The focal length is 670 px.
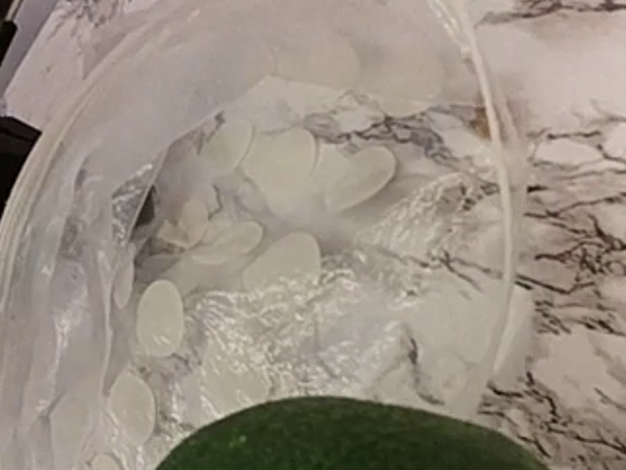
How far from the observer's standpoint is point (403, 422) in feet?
0.258

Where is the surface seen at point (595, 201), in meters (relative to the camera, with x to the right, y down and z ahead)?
(0.078, -0.011, 0.176)

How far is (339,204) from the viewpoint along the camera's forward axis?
0.764 ft

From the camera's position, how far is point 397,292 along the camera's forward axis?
0.679 feet

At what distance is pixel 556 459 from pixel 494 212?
0.076 meters

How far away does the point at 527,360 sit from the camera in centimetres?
17.1

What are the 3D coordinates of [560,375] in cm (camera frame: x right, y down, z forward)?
(6.4, 3.6, 16.3)

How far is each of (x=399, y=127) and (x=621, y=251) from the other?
9.5 centimetres

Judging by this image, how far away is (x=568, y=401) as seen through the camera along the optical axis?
0.159 m

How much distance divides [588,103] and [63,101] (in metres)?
0.377

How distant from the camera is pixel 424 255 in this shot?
206 mm

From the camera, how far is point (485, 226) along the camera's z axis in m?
0.197

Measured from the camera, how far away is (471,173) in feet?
0.679

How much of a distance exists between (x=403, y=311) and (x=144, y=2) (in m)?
0.324

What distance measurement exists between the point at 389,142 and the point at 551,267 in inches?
3.12

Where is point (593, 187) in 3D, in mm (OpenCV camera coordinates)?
(79, -15, 178)

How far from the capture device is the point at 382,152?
0.234 m
